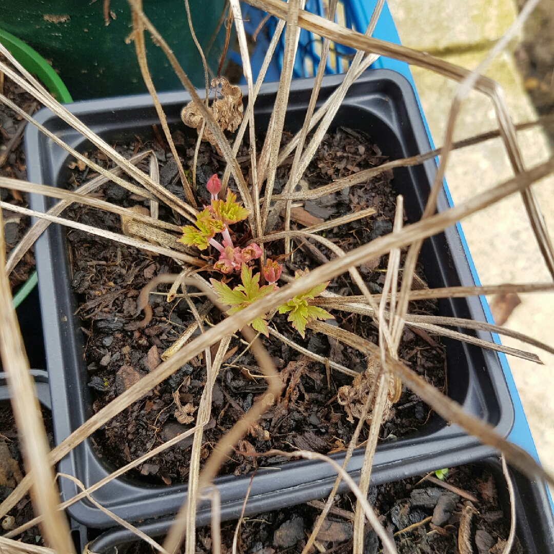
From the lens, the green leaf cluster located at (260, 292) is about 13.8 cm away.
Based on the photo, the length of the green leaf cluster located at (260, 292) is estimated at 2.9 cm.
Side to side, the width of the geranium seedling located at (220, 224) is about 2.3 cm.
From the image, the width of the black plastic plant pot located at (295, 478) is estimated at 11.0 cm.
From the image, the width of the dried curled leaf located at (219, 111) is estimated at 1.6 cm.
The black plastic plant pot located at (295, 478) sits 13.8 cm from the camera.
